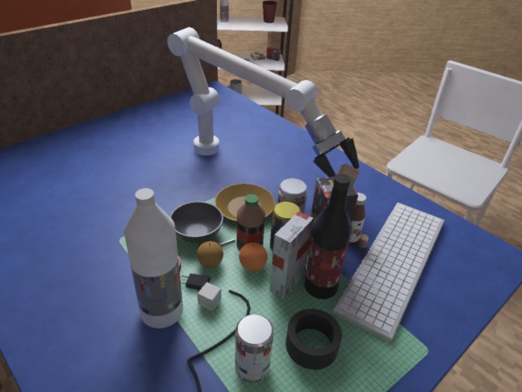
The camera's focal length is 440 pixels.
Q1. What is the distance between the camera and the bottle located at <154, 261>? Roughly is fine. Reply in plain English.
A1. Depth: 77 cm.

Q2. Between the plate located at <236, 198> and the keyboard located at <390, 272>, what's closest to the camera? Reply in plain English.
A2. Looks like the keyboard.

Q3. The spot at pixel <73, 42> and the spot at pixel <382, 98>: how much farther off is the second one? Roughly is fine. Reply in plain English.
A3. 226 cm farther.

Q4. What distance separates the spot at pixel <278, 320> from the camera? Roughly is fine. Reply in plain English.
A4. Its depth is about 92 cm.

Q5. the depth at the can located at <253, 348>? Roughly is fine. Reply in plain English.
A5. Roughly 74 cm from the viewpoint.

